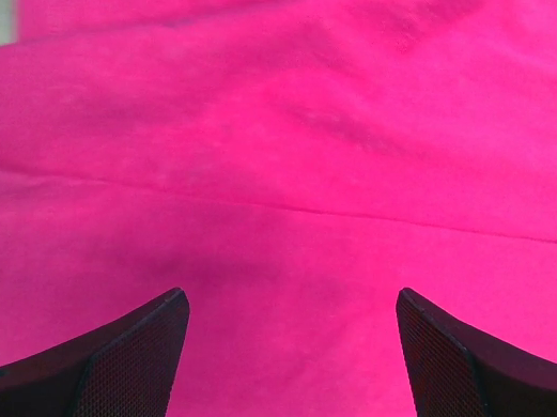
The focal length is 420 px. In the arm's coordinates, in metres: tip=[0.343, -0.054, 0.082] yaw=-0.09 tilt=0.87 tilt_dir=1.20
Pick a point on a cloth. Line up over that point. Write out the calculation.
Cloth: pixel (291, 153)
Spot straight below the gripper: (254, 276)
Gap right in the picture: about 0.020 m
Gap up in the picture: about 0.062 m
Picture right, in the arm's axes = (cos(yaw), sin(yaw)) = (cos(-0.09), sin(-0.09)) = (0.996, -0.090)
Picture up, in the arm's axes = (-sin(yaw), cos(yaw)) = (0.090, 0.996)
Move = gap right * picture right + gap up * picture up = 0.020 * (0.996, -0.090) + 0.062 * (0.090, 0.996) = (0.026, 0.060) m
Target = tip + move = (0.343, -0.054) + (0.026, 0.060) = (0.369, 0.006) m
Distance to move = sqrt(0.026^2 + 0.060^2) = 0.065 m
Lined up before the move (within 0.02 m)? 0.065 >= 0.02, so no
